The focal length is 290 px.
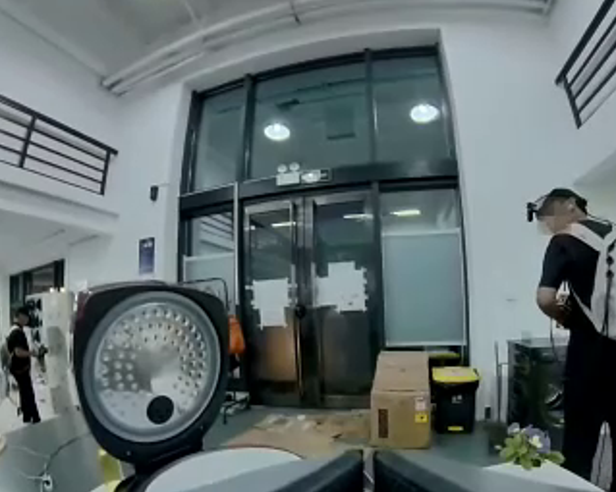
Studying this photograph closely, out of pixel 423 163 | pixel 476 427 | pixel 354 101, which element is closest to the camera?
pixel 476 427

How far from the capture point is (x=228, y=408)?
2.90 metres

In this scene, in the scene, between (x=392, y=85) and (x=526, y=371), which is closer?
(x=526, y=371)

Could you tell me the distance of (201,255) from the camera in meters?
3.89

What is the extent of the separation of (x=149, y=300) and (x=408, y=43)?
4.36 m

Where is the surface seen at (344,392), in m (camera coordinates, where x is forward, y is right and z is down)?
(2.921, 0.369, 1.609)

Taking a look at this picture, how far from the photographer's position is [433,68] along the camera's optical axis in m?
3.43

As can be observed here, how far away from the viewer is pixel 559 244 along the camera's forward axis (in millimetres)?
980

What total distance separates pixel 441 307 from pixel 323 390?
5.296 ft

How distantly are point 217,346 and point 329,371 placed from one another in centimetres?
281.8

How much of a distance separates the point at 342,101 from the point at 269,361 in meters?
3.36

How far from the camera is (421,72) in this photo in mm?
3462

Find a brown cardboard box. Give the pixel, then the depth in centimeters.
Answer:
[400, 398], 192.6 centimeters

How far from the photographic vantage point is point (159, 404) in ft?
1.31

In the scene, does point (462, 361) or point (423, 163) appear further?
point (423, 163)

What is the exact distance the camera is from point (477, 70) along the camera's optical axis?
2.85m

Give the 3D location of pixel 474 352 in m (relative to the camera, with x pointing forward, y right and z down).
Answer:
(2.354, 1.576, 0.978)

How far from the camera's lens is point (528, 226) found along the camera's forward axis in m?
2.37
